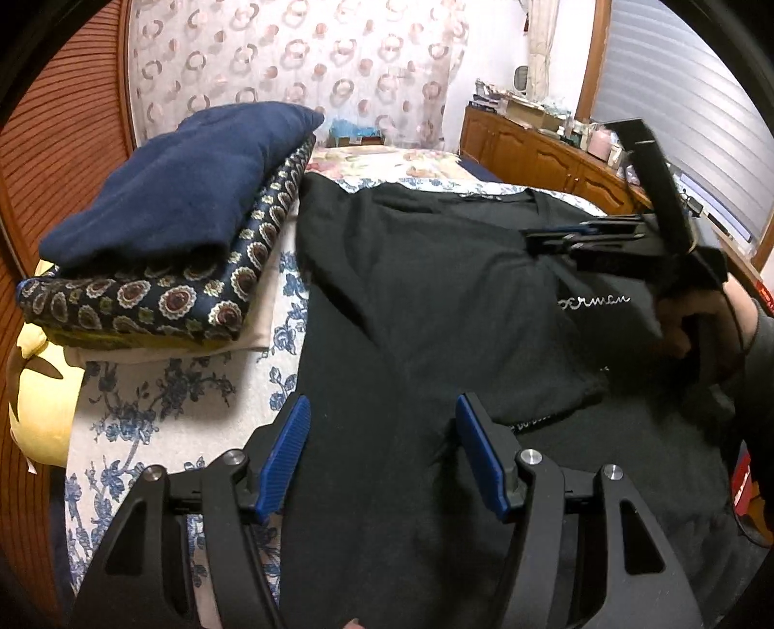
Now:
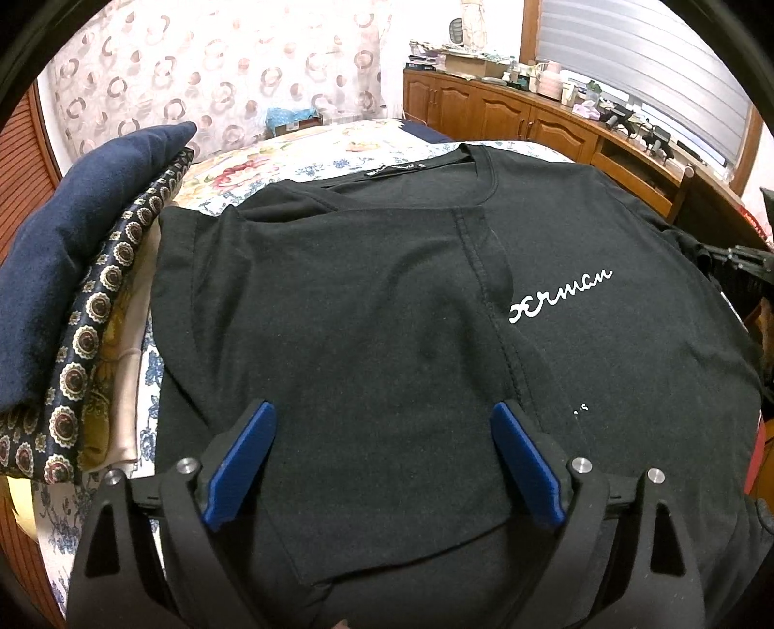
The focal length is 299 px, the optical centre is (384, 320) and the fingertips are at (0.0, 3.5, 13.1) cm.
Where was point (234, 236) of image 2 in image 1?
[369, 210]
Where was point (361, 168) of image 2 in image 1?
[452, 190]
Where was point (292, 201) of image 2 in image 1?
[410, 199]
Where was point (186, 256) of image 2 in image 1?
[331, 212]
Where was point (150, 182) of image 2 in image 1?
[296, 148]
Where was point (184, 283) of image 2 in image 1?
[332, 230]
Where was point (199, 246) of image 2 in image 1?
[340, 209]
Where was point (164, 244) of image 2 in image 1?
[313, 199]
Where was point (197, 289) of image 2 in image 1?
[345, 237]
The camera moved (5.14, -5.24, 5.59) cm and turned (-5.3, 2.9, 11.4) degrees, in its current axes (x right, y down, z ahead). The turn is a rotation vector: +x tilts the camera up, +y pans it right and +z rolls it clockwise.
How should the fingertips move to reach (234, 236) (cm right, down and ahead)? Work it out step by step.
Match in image 1: (369, 210)
Lens distortion: too large to triangulate
Depth ≈ 16.8 cm
Right of the camera ≈ -9.6 cm
Down from the camera ≈ -5.4 cm
From the fingertips = (right, down, depth) − fingertips = (-9.6, -5.4, 16.8) − (0.0, 3.5, 13.1) = (-9.6, -8.9, 3.7) cm
Would closing now pinch that exact spot? no
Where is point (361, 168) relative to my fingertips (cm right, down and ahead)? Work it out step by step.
Match in image 1: (452, 190)
Lens distortion: too large to triangulate
Depth ≈ 25.8 cm
Right of the camera ≈ -2.2 cm
Down from the camera ≈ -14.5 cm
From the fingertips = (right, down, depth) − fingertips = (-2.2, -14.5, 25.8) − (0.0, 3.5, 13.1) = (-2.2, -18.0, 12.7) cm
Would closing now pinch that exact spot? no
